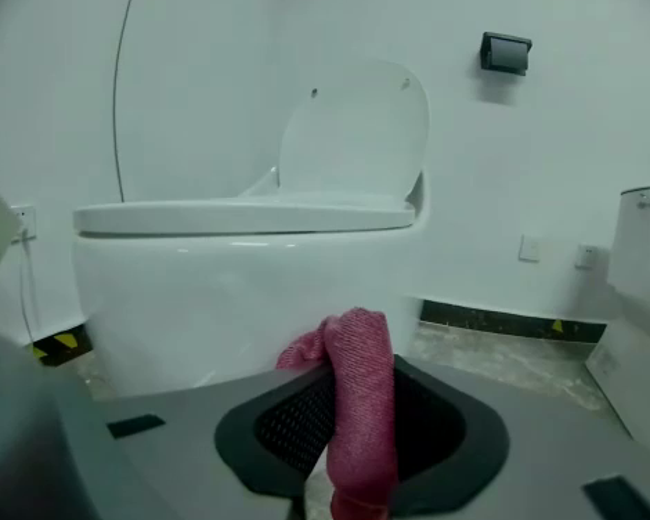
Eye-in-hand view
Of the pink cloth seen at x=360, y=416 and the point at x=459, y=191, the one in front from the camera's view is the pink cloth seen at x=360, y=416.
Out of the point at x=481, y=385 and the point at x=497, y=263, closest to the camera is the point at x=481, y=385.
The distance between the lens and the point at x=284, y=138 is 514 millimetres.
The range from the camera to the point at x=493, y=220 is 564 millimetres.
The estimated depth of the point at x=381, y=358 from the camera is 90 millimetres.
